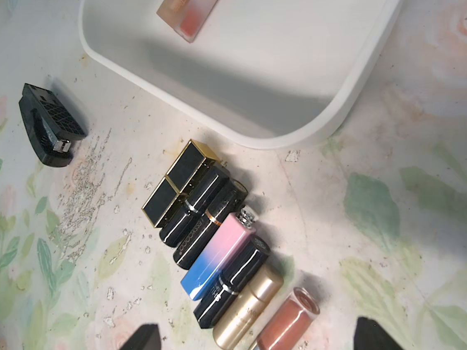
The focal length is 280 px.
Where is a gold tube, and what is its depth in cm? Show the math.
Pixel: (250, 303)
Endpoints: (217, 344), (275, 271)
Apparent size = √((275 − 217)² + (344 − 271)²) = 93 px
Actual size ≈ 6.7 cm
Distance = focal length × actual size ÷ apparent size = 280 × 6.7 ÷ 93 = 20.2 cm
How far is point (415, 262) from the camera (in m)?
0.175
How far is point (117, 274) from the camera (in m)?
0.276
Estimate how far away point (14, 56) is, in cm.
41.0
